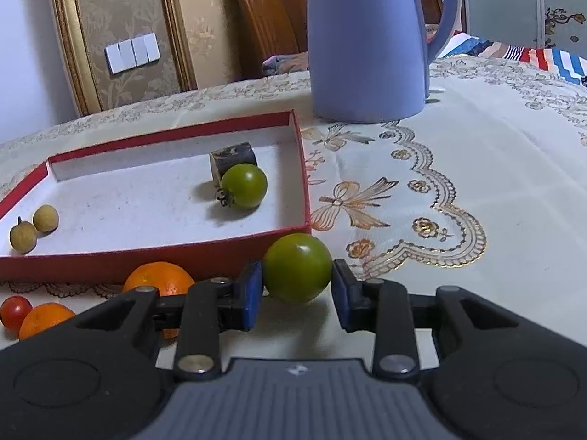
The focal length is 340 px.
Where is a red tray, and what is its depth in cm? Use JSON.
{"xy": [131, 261], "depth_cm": 18.2}
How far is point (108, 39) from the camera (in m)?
0.86
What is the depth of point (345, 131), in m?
0.37
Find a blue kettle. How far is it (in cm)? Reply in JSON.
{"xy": [363, 25], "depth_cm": 34.2}
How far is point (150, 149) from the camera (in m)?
0.35
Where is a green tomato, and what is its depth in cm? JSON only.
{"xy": [297, 267], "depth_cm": 12.9}
